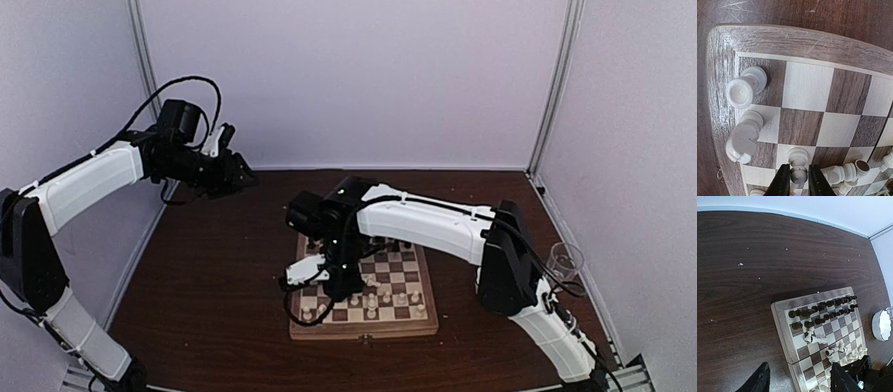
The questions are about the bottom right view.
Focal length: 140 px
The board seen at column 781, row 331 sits 29.2 centimeters from the camera.
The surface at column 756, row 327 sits 28.6 centimeters from the camera.
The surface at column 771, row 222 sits 37.3 centimeters from the camera.
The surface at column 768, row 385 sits 8.6 centimeters from the camera.
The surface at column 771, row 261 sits 34.3 centimeters from the camera.
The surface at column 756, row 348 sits 27.4 centimeters from the camera.
